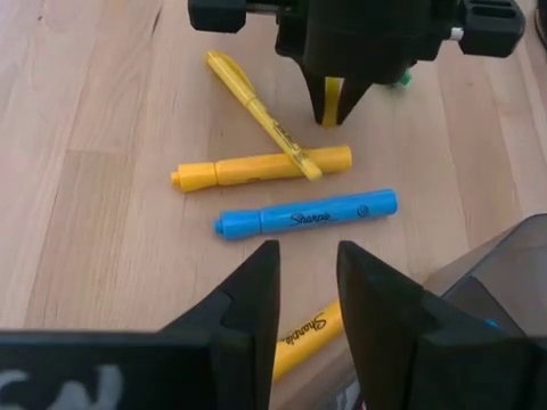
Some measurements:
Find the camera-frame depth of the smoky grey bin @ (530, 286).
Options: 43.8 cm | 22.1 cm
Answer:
22.1 cm
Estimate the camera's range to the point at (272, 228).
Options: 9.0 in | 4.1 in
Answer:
9.0 in
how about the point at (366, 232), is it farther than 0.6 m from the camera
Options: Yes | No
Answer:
No
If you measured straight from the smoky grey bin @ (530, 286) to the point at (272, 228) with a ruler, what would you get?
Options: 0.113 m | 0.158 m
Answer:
0.158 m
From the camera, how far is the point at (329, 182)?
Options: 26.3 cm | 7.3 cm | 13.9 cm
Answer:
26.3 cm
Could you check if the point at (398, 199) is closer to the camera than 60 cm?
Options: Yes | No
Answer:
Yes
